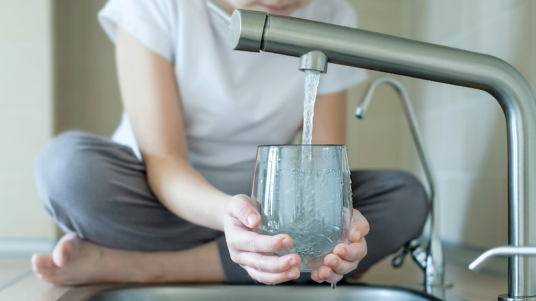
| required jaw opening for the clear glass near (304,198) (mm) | 84 |
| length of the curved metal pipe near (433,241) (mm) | 265 |
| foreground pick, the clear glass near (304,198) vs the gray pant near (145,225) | clear glass |
